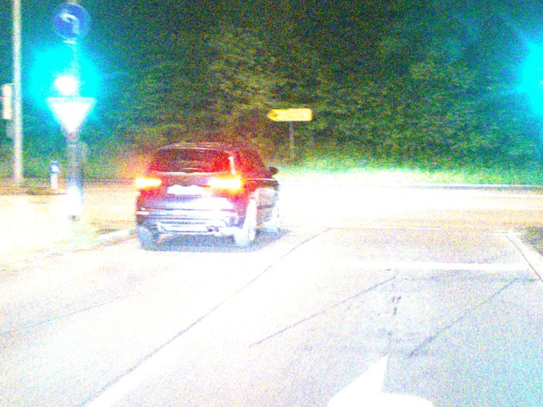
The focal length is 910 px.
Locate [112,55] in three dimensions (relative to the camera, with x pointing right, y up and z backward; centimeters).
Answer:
(-785, 697, -4473)

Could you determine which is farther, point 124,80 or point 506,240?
point 124,80

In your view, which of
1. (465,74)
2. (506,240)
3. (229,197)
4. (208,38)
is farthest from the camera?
(208,38)

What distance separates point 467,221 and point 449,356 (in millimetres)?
13100

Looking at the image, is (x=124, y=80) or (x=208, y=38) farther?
(x=124, y=80)

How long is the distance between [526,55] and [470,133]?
14.3ft

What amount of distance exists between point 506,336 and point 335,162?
3325cm

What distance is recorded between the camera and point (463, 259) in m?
12.7

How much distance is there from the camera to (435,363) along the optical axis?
6690 mm

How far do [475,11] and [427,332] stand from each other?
36.1 meters

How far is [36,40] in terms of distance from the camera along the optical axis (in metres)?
45.0

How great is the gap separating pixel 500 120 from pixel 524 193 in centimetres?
826

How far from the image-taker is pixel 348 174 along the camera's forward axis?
39.4 metres

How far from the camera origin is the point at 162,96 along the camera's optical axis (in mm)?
44020

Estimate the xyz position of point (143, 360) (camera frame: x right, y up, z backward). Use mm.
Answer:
(-920, -1080, -6657)

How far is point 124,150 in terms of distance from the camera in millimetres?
44711

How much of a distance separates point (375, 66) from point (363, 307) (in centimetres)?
3522

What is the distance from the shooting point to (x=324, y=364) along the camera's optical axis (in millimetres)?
6669

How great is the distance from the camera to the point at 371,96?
4240cm

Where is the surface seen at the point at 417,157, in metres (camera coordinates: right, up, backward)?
(6.64, 2.01, -41.01)

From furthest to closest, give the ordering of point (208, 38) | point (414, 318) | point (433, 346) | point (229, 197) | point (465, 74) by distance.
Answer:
point (208, 38)
point (465, 74)
point (229, 197)
point (414, 318)
point (433, 346)

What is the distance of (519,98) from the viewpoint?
38656mm

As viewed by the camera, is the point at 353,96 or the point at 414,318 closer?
the point at 414,318
